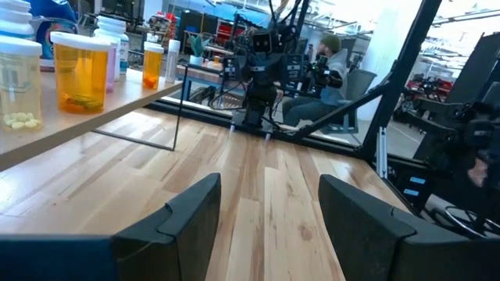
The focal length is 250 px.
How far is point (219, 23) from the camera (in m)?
3.943
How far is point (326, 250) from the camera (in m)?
0.364
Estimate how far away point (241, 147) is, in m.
0.647
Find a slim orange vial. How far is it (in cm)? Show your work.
Position in the image: (153, 50)
Opposite edges: (152, 88), (154, 44)
Apparent span = sqrt((154 - 152)^2 + (88 - 44)^2) = 44 px
Real span: about 6.4 cm
Depth = focal length * real span / apparent span = 250 * 6.4 / 44 = 36.4 cm
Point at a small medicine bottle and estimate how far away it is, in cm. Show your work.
Position in the image: (19, 50)
Opposite edges: (21, 39), (21, 129)
Apparent span = 129 - 39 = 90 px
Real span: about 6.4 cm
Depth = focal length * real span / apparent span = 250 * 6.4 / 90 = 17.8 cm
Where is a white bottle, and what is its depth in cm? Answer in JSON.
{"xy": [16, 16], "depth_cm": 23.4}
